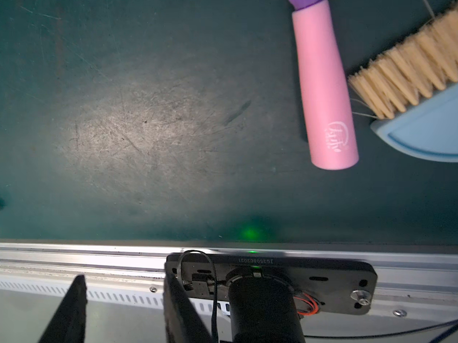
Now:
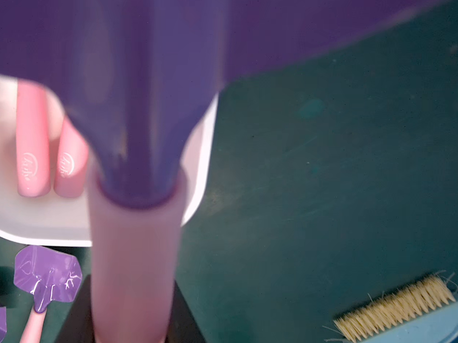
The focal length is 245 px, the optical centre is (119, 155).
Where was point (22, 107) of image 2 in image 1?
out of view
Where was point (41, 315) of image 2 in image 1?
out of view
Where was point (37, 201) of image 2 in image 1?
out of view
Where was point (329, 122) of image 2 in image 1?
out of view
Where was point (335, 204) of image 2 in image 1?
out of view
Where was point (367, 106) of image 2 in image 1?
out of view
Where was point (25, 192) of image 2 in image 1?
out of view
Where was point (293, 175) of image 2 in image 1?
out of view
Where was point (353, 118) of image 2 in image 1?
out of view
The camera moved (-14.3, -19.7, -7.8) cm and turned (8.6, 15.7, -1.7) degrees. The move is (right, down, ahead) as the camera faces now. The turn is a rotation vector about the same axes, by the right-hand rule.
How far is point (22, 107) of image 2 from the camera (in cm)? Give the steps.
In image 1: out of view, so can't triangulate
Depth by eye ≈ 17.5 cm
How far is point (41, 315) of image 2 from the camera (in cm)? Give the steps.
In image 1: out of view, so can't triangulate
Depth by eye ≈ 28.8 cm
